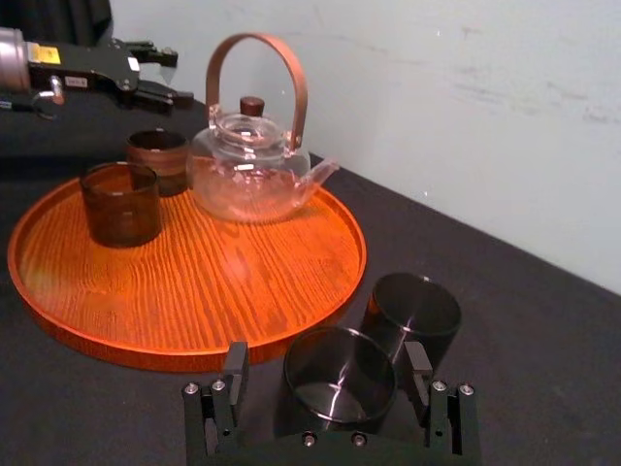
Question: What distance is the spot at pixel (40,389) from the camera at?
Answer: 0.239 meters

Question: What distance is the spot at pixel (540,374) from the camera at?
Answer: 0.308 meters

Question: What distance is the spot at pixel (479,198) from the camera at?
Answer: 0.503 meters

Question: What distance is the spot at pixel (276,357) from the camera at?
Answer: 0.284 meters

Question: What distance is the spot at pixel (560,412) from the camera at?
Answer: 0.280 meters

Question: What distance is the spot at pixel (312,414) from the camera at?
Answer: 0.198 meters

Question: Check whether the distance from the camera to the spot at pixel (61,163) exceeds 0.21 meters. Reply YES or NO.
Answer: YES

